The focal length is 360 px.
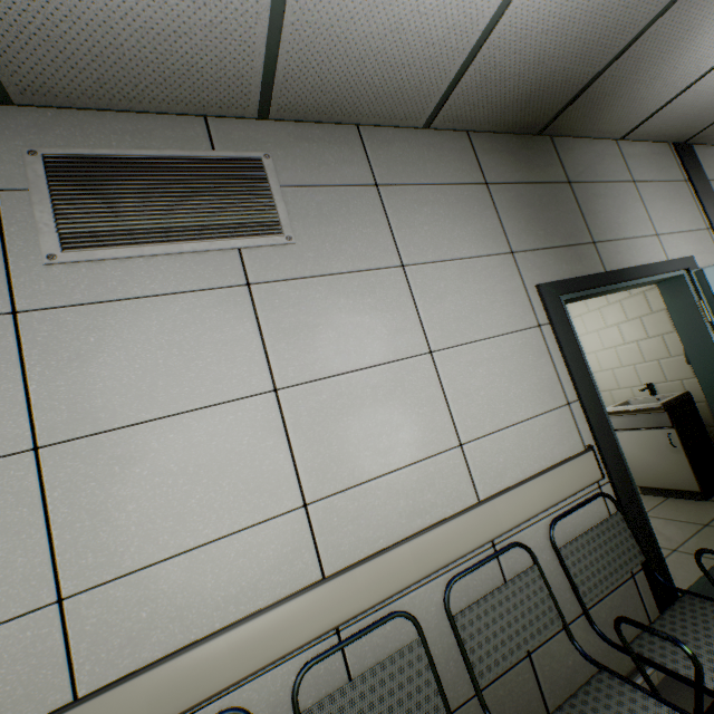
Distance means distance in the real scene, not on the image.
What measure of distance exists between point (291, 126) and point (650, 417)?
4165mm

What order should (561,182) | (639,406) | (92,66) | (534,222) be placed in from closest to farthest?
(92,66)
(534,222)
(561,182)
(639,406)

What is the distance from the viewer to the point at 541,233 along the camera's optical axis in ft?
7.81

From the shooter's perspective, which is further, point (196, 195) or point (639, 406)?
point (639, 406)

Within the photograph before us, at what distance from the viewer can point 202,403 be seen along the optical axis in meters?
1.41

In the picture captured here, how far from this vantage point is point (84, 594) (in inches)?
45.4

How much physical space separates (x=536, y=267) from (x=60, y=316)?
2.47 meters

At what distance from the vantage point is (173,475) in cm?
132

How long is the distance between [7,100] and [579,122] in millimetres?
3287

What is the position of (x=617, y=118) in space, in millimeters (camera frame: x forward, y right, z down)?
(2688, 1961, -1793)

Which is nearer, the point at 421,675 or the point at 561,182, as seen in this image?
the point at 421,675

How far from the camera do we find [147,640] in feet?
3.87

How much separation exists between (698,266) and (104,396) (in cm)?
426

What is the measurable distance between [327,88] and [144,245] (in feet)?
3.77

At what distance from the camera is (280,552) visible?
4.53ft

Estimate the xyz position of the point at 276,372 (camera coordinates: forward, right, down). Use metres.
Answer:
(1.54, -0.35, 0.06)

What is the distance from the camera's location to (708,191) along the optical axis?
335cm

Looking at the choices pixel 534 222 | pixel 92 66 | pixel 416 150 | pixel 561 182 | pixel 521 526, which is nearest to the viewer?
pixel 92 66

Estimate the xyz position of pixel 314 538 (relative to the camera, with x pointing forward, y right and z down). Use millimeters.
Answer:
(1437, -173, 729)

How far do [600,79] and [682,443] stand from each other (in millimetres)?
3256

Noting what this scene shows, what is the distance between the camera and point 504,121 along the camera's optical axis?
2340 mm

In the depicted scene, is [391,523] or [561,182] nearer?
[391,523]

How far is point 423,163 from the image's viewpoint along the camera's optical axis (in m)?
2.15
